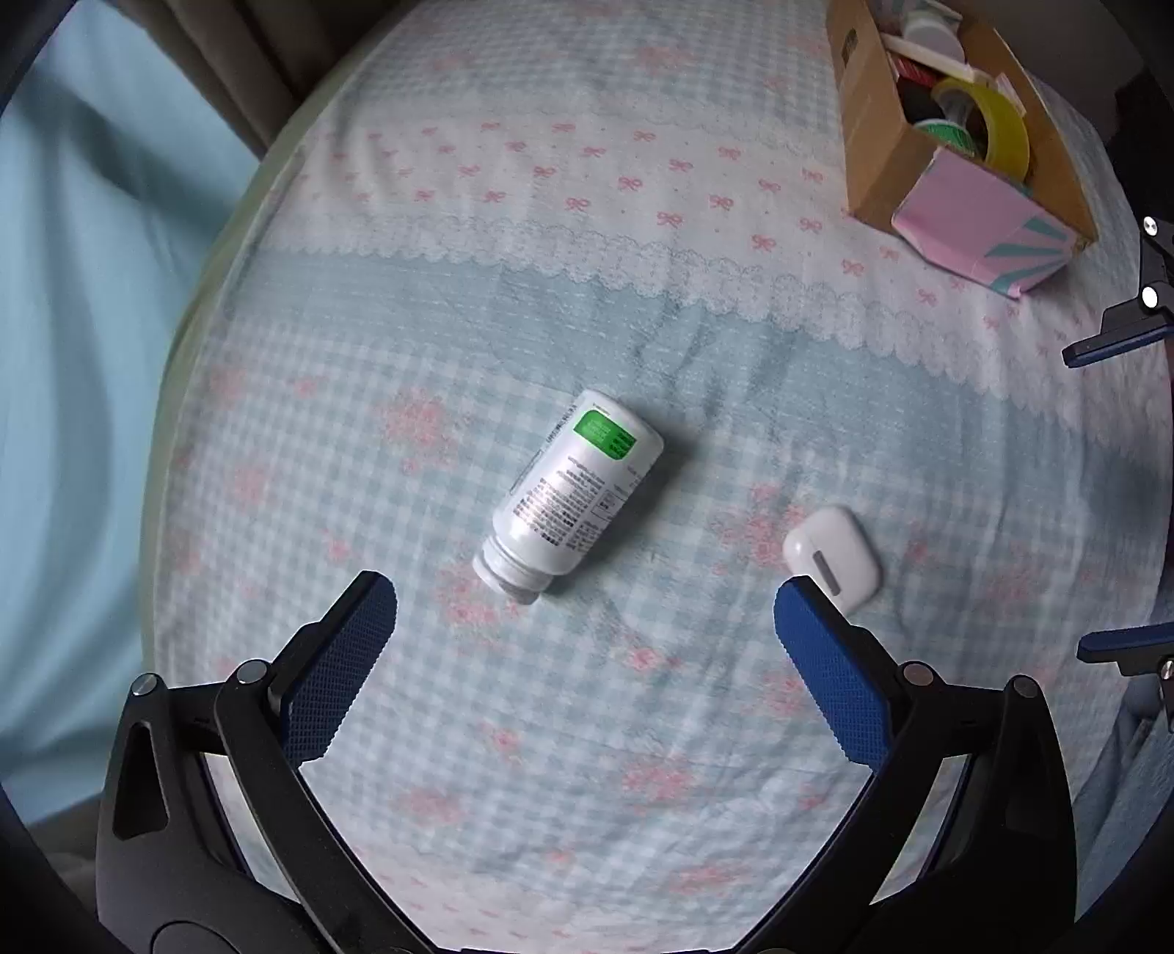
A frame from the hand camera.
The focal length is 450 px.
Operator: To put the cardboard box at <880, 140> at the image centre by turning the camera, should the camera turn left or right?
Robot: right
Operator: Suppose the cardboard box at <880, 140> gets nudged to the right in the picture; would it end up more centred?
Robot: no
